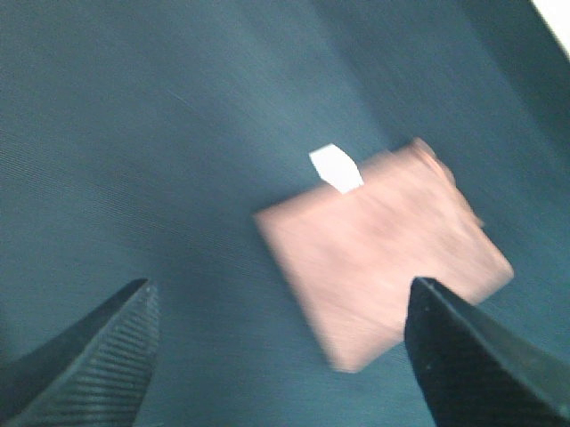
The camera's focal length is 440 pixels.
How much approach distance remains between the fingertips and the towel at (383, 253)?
27.7 centimetres.
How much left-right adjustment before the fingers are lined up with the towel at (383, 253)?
10.1 centimetres right or so.
